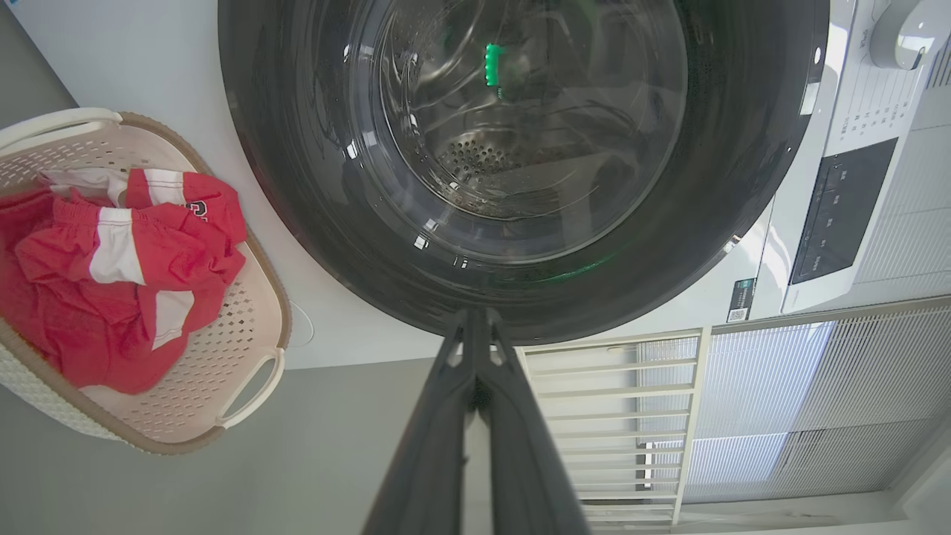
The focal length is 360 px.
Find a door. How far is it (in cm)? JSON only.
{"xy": [743, 186], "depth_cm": 31.6}
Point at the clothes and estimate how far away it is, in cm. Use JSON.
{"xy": [111, 282], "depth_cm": 29.7}
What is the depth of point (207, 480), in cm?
48.6
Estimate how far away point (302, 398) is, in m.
0.693
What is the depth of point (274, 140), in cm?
33.8
